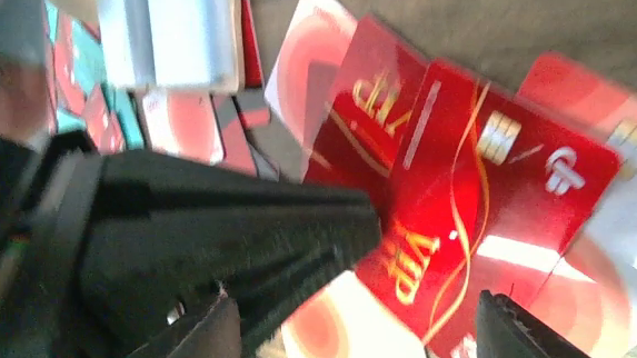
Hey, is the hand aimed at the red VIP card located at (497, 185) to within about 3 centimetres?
no

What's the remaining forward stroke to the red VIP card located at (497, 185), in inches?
1.2 inches

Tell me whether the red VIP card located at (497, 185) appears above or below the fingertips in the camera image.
above

